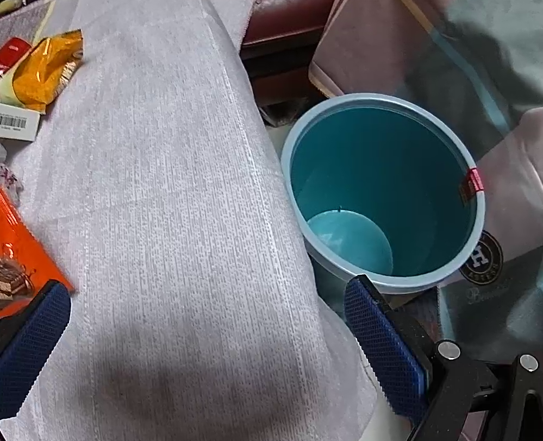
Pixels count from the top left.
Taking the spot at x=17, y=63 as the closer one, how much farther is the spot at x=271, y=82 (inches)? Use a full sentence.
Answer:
The spot at x=271, y=82 is farther from the camera than the spot at x=17, y=63 by 18.2 in.
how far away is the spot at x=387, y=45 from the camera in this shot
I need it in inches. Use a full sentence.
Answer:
Relative to the camera, the spot at x=387, y=45 sits at a depth of 15.9 in.
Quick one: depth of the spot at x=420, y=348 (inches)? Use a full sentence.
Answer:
The spot at x=420, y=348 sits 3.0 in from the camera.
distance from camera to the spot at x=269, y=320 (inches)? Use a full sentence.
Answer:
The estimated depth of the spot at x=269, y=320 from the camera is 8.1 in.
